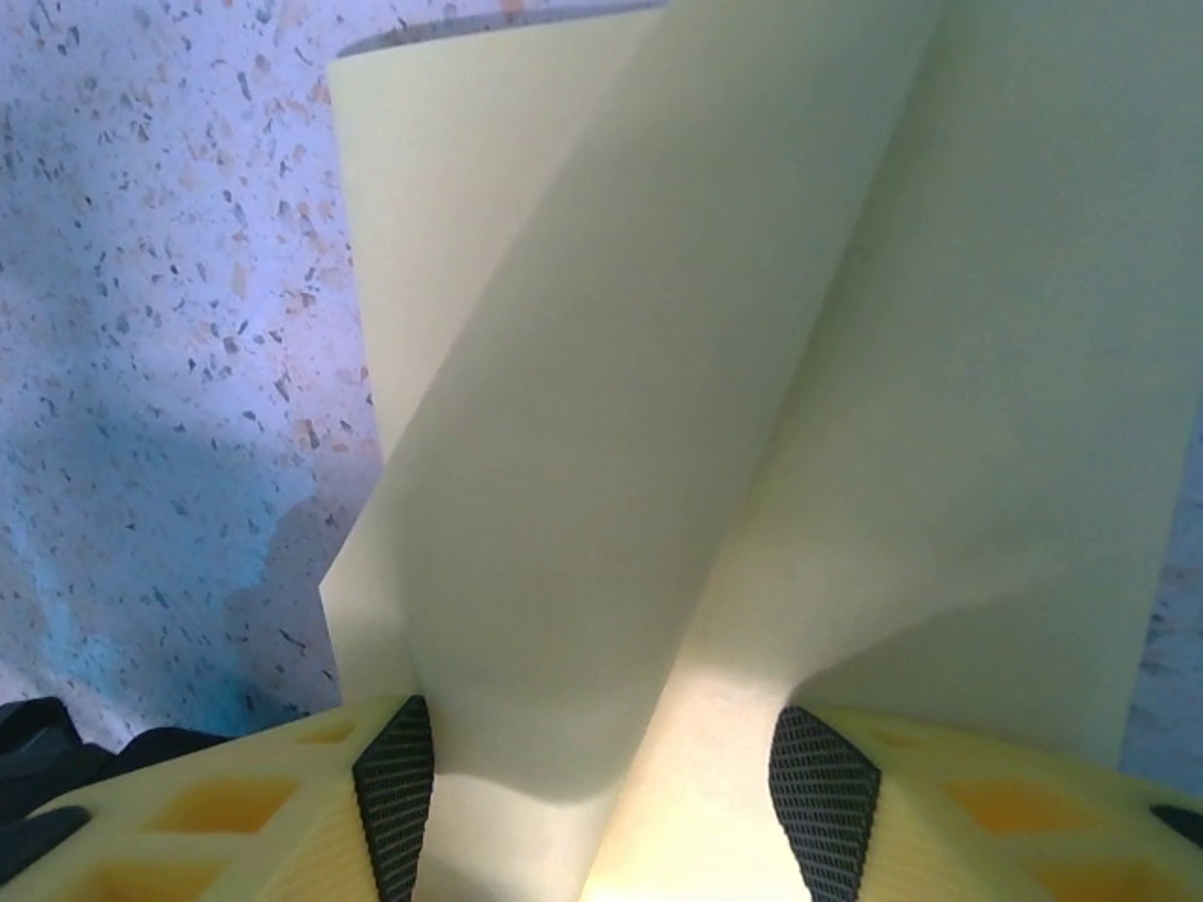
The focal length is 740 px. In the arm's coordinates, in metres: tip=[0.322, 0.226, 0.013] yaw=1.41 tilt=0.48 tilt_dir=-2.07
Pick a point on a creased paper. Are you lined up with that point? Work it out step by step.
Creased paper: pixel (658, 376)
Where the gripper would land: (615, 731)
Offset right in the picture ~ 0.006 m
Offset up in the picture ~ 0.046 m
Picture right, in the arm's axes = (cos(yaw), sin(yaw)) = (cos(1.41), sin(1.41)) = (0.160, 0.987)
Picture up, in the arm's axes = (-sin(yaw), cos(yaw)) = (-0.987, 0.160)
Move = offset right * picture right + offset up * picture up = 0.006 * (0.160, 0.987) + 0.046 * (-0.987, 0.160) = (-0.044, 0.013) m
New position = tip + move = (0.322, 0.226) + (-0.044, 0.013) = (0.278, 0.239) m
Length of the move = sqrt((-0.044)**2 + 0.013**2) = 0.046 m
Lined up (within 0.02 m)? 0.046 >= 0.02, so no
